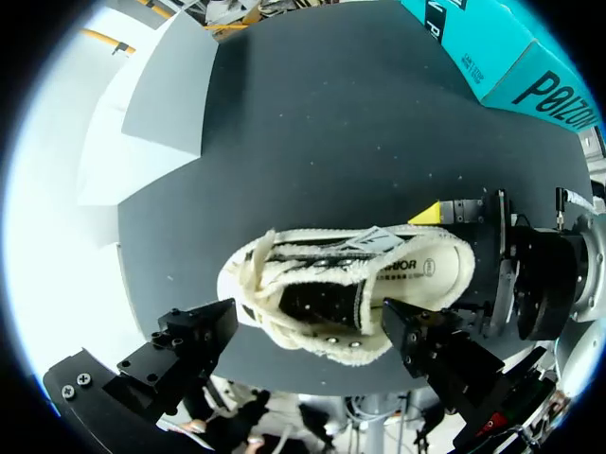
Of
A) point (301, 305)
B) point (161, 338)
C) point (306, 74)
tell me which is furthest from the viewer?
point (306, 74)

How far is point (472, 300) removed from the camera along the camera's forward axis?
16.8 centimetres

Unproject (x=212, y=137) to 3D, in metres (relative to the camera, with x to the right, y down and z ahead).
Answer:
(-0.142, -0.141, 0.249)

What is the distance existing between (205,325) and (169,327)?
17 millimetres

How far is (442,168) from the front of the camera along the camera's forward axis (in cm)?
17.5

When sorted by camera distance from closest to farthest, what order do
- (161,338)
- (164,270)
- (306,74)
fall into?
(161,338)
(306,74)
(164,270)

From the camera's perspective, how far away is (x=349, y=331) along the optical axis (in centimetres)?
14.0

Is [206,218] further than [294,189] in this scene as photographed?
Yes

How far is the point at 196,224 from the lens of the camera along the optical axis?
0.861 feet

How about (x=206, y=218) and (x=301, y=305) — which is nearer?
(x=301, y=305)

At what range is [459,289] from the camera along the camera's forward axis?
0.464ft

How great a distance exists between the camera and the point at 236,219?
0.243m

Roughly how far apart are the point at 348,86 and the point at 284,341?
28.5 centimetres

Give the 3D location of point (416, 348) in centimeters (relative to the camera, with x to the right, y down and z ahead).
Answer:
(4.4, 4.7, 6.2)

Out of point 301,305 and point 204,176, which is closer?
point 301,305

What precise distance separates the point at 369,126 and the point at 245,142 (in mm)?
156

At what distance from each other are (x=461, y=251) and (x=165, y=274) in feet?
1.420

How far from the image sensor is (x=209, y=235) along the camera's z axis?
25.6 centimetres

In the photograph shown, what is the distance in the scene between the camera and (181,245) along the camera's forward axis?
0.274 meters

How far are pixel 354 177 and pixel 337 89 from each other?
119mm

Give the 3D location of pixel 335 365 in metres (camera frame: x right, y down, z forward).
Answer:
(0.036, 0.174, 0.218)

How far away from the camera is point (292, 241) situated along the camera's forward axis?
19.1cm

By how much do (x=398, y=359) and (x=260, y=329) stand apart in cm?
18.5
